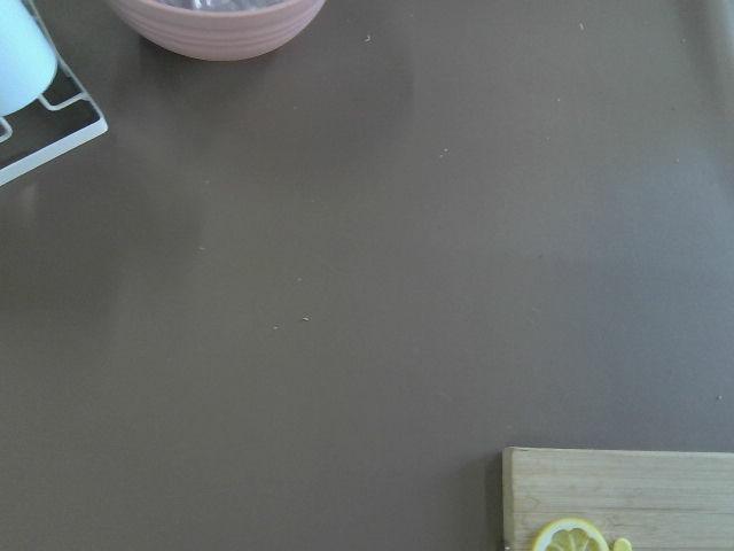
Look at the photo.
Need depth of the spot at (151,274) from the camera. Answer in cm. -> The spot at (151,274) sits about 37.1 cm away.
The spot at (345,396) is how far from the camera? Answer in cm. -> Somewhere near 37.2 cm.
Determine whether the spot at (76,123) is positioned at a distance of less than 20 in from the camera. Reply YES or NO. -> YES
